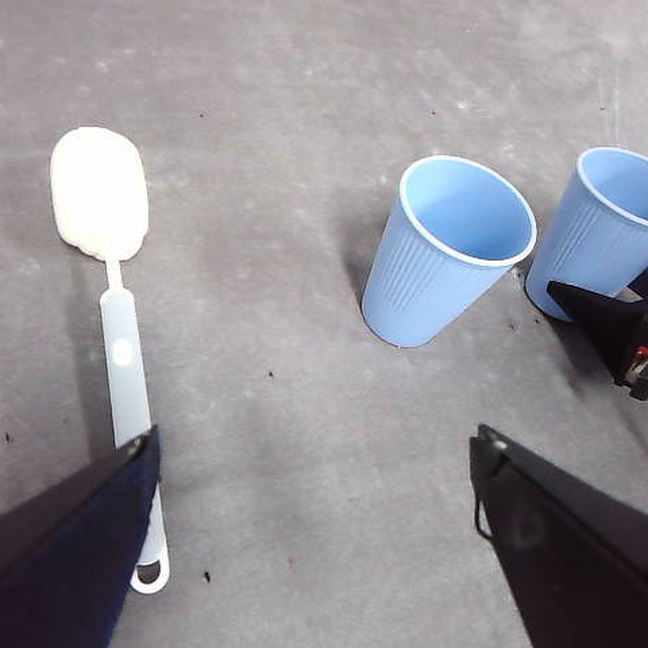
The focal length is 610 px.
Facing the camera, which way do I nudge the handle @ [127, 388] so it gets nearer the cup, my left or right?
Left
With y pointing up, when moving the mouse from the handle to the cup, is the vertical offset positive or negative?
Positive
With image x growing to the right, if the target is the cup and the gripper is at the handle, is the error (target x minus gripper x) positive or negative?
Positive
